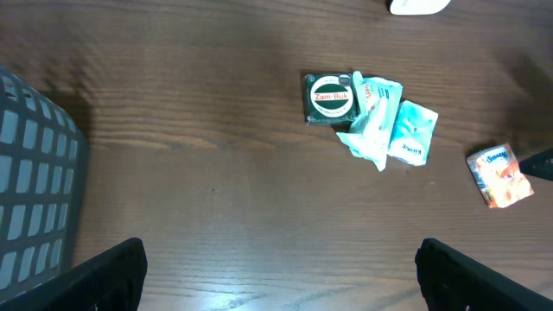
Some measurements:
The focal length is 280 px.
> Am I to the right of the dark green Zam-Buk tin at x=331, y=104, meaning I should slide left? Answer yes or no.
No.
> Am I to the right of the orange-and-white packet at x=504, y=185, meaning I should slide left? Answer yes or no.
No.
> Say the depth of the dark green Zam-Buk tin at x=331, y=104.
0.361 metres.
